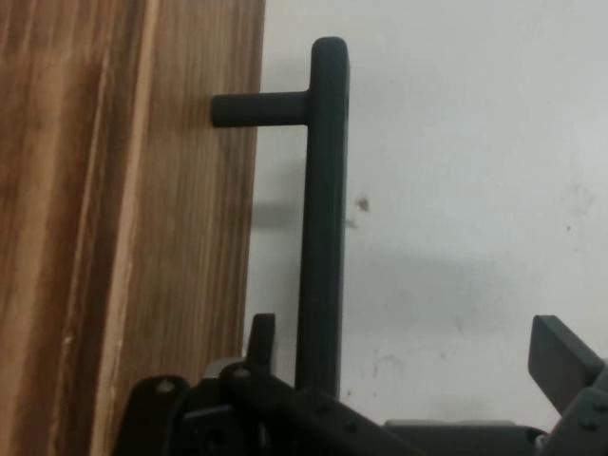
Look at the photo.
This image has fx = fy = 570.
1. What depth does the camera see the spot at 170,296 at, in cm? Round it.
around 20cm
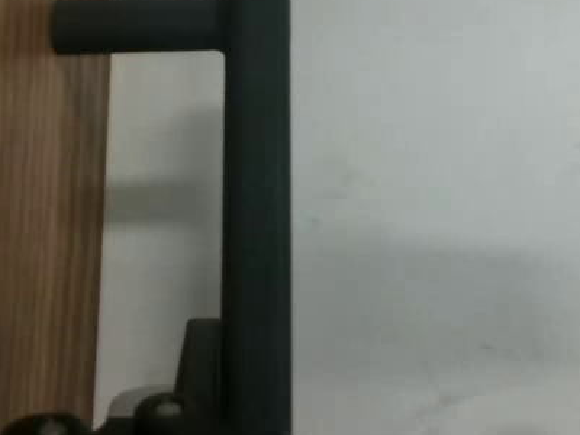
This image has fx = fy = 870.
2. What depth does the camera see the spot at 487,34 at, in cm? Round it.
around 28cm
